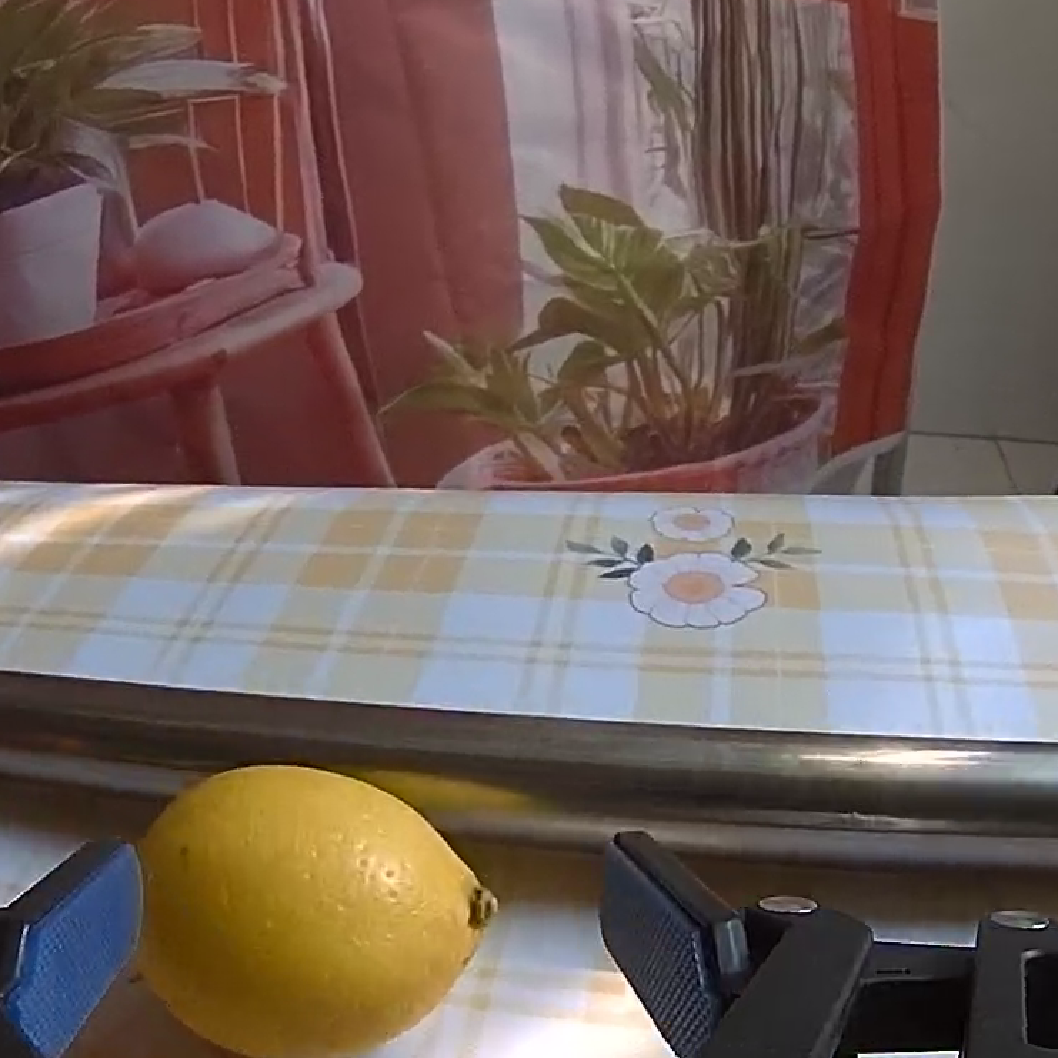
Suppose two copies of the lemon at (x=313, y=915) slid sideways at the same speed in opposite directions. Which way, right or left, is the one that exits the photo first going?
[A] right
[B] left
B
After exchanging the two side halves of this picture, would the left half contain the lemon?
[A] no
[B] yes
A
